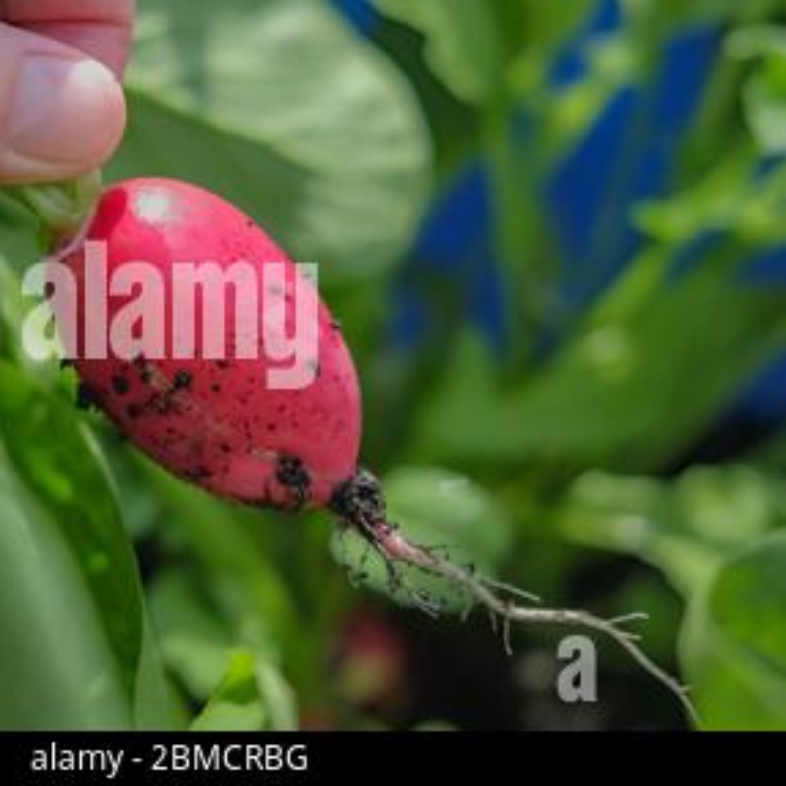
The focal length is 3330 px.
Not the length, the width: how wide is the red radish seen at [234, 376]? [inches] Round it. Measured across, the red radish seen at [234, 376] comes to 1in.
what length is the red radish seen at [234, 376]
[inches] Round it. Physically, the red radish seen at [234, 376] is about 3in in length.
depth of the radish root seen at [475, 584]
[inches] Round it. Relative to the camera, the radish root seen at [475, 584] sits at a depth of 14in.
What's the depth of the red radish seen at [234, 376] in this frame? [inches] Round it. The red radish seen at [234, 376] is at a depth of 13in.
